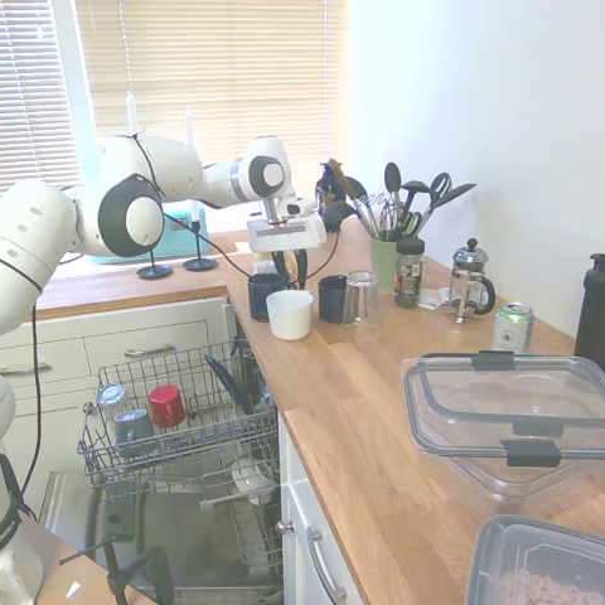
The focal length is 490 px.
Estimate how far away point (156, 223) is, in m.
0.707
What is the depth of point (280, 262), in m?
1.174
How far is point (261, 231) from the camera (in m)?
1.170
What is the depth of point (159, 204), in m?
0.720
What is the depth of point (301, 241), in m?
1.106
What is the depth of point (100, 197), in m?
0.685
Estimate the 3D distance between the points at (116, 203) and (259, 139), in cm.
48.8
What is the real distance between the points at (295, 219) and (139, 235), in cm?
47.8
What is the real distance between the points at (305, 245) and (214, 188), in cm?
23.6
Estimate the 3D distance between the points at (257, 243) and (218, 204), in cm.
15.6
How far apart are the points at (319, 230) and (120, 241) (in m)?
0.522
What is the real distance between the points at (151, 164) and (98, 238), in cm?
15.4
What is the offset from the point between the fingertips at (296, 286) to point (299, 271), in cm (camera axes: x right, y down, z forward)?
0.3, -3.4, -3.3
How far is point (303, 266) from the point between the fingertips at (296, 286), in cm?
5.7
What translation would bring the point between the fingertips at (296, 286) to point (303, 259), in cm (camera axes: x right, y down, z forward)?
1.2, -6.4, -3.6
